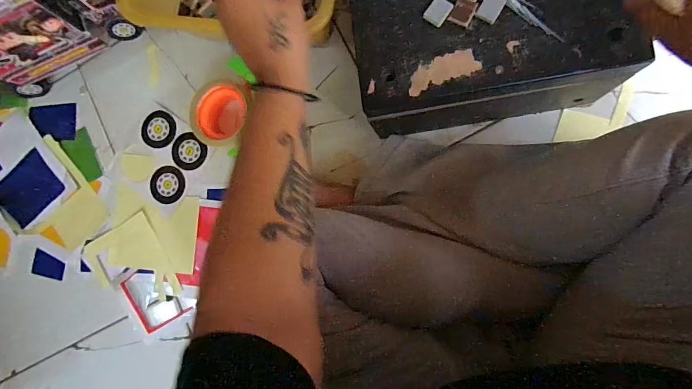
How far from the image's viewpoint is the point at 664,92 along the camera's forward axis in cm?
42.1

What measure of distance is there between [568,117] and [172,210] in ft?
1.900

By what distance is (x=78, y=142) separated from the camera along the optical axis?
615mm

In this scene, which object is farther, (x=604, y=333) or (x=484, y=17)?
(x=484, y=17)

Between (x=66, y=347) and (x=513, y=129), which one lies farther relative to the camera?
(x=66, y=347)

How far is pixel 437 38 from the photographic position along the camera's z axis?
0.362 m

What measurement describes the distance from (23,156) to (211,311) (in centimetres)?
57.7

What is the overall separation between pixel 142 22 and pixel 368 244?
0.407 m

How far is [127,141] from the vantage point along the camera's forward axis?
60.3 centimetres

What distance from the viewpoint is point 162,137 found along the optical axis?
0.585 metres

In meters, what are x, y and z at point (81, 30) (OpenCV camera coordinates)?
(-0.367, -0.231, 0.535)

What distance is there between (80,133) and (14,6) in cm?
20.1

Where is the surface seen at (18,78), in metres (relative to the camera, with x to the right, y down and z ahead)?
(-0.477, -0.172, 0.569)

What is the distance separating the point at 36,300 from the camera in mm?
619

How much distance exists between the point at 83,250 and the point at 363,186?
1.526 feet

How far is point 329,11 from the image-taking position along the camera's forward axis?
417 millimetres

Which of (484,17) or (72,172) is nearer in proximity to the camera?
(484,17)

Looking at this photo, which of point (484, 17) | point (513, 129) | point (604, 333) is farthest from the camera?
point (513, 129)

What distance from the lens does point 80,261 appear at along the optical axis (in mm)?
608

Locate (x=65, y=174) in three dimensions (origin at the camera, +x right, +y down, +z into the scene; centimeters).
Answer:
(-44.6, -3.2, 61.8)

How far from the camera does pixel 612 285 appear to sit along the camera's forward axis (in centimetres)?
30.2

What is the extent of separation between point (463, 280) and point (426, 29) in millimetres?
261

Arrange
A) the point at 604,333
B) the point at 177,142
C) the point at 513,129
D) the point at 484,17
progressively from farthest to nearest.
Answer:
1. the point at 177,142
2. the point at 513,129
3. the point at 484,17
4. the point at 604,333
